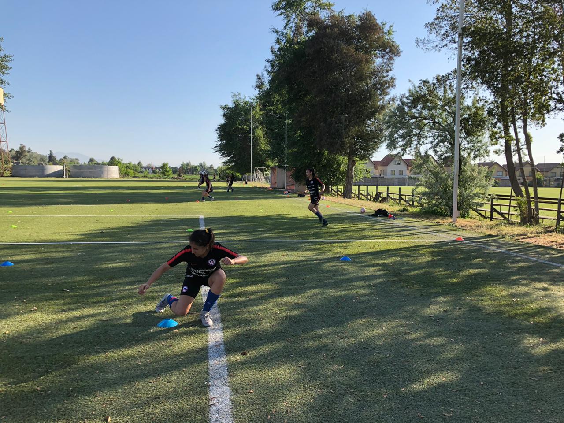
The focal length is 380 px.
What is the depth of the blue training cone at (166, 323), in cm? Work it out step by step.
Edge pixels: (157, 324), (177, 322)
Physical size ≈ 22.4 cm
Size in the image = √((177 - 157)² + (324 - 322)²) = 20 px
Depth = focal length · physical size / size in the image = 380 · 22.4 / 20 = 425.6 cm
